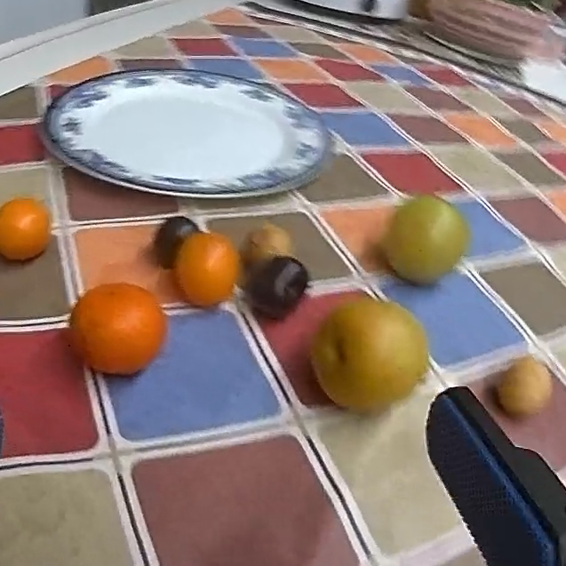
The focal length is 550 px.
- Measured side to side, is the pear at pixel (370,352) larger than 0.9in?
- yes
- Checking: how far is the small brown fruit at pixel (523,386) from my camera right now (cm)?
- 21.5cm
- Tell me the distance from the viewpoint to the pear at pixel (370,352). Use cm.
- 20.0cm
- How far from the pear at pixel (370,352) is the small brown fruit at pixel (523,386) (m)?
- 0.087m
